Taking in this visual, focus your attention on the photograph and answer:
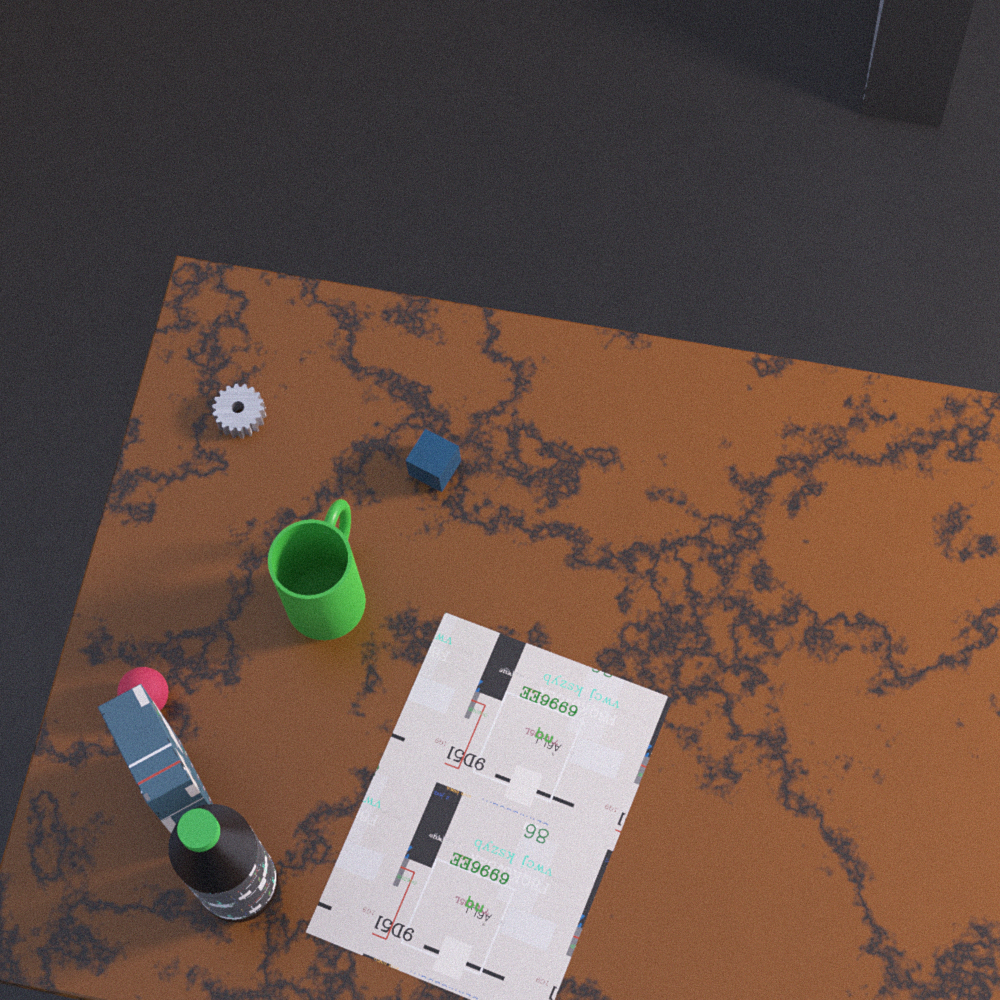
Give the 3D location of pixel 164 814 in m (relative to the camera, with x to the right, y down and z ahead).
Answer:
(-0.263, 0.246, 1.746)

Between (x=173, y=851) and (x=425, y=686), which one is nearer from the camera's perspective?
(x=173, y=851)

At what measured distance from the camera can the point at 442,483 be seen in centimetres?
195.6

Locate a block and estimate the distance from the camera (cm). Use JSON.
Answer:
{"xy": [433, 460], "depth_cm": 194.3}

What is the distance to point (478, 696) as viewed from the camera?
1899 millimetres

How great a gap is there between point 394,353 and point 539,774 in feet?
1.35

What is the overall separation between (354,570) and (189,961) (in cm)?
34.8

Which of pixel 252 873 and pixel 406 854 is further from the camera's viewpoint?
pixel 406 854

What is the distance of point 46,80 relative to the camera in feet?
10.40

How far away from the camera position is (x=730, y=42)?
123.80 inches

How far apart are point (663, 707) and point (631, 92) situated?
144.3 centimetres

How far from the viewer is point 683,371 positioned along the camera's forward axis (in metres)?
2.00

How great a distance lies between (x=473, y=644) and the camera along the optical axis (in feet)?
6.29

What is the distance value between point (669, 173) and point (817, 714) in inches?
53.14

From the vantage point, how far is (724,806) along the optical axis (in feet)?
6.09

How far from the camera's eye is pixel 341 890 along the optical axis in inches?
72.59

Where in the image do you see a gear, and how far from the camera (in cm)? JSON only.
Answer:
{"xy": [241, 419], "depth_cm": 198.3}

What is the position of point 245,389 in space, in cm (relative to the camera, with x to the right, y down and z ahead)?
(-22.8, -9.9, 199.3)

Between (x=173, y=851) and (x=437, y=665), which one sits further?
(x=437, y=665)
